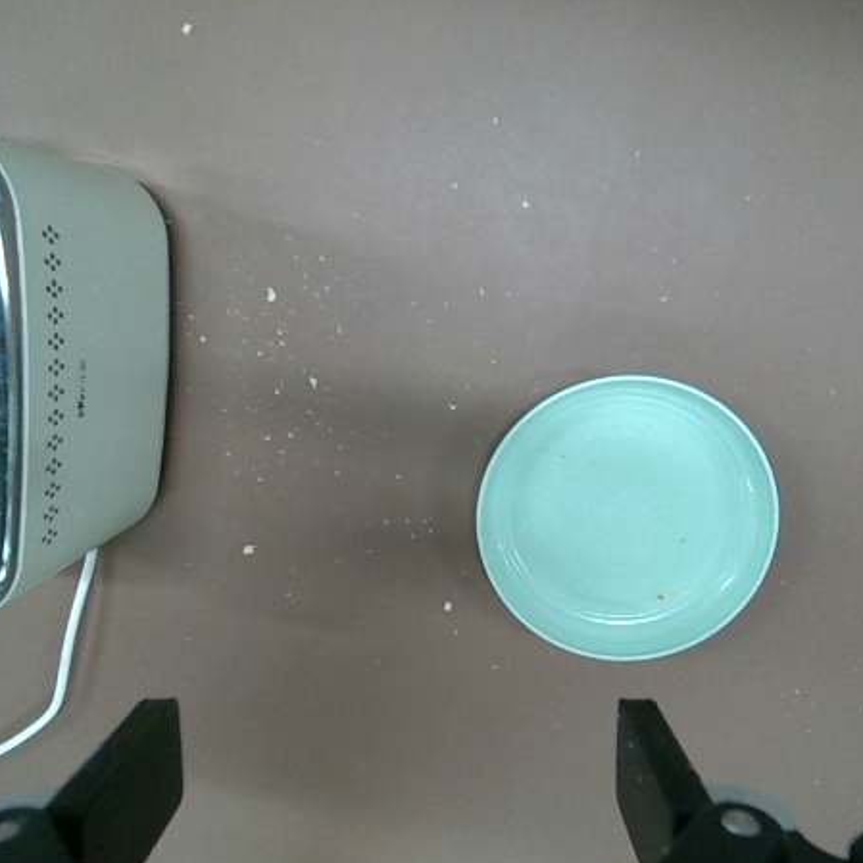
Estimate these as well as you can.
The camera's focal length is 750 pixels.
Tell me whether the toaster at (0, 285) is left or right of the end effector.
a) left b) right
a
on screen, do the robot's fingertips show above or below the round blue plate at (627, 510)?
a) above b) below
b
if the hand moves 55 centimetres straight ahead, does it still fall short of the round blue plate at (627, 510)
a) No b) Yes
a
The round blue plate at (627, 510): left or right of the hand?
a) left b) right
b
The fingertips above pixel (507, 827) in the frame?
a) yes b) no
a
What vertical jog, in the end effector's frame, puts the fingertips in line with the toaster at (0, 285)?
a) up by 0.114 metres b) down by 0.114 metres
a
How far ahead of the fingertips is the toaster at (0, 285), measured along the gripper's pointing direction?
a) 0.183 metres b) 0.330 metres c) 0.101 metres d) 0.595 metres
a
